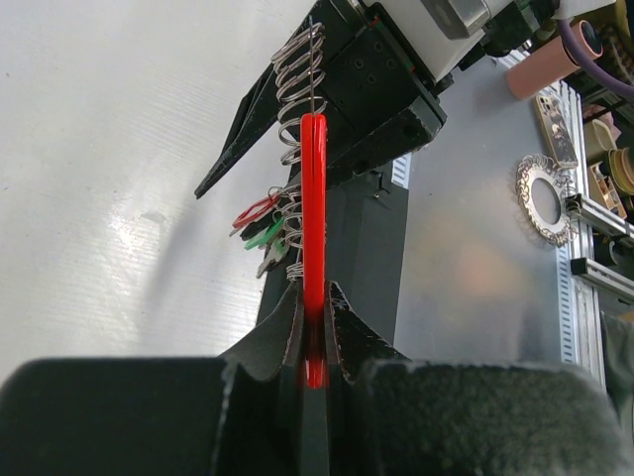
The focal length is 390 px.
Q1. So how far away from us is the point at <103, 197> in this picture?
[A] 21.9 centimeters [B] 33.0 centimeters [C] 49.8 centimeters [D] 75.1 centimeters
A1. [B]

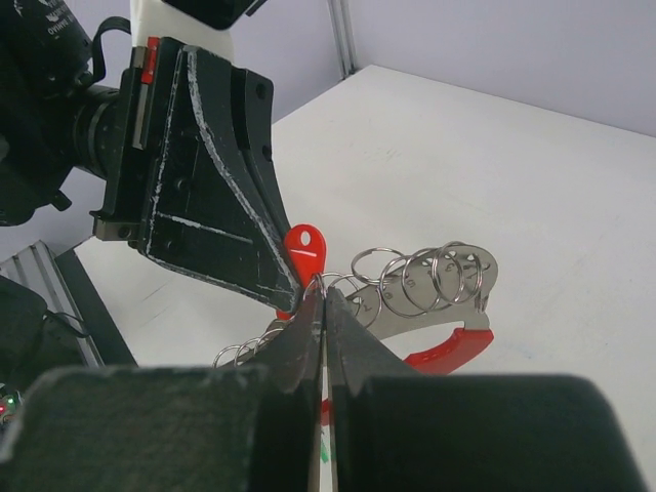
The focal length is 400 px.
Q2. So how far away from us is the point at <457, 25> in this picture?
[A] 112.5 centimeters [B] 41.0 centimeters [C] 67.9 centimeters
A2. [C]

